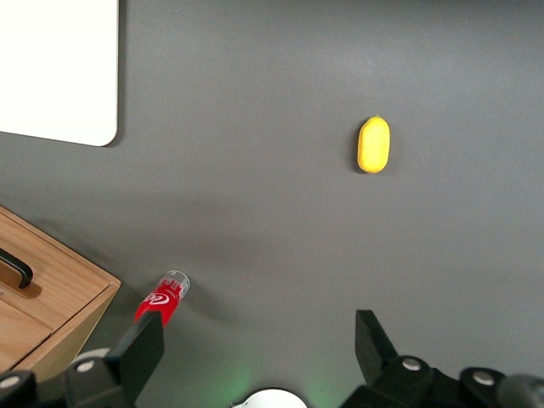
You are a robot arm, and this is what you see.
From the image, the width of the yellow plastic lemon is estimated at 4 cm.
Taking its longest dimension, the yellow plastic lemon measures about 8 cm.
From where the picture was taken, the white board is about 52 cm away.
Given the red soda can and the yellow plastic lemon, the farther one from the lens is the red soda can.
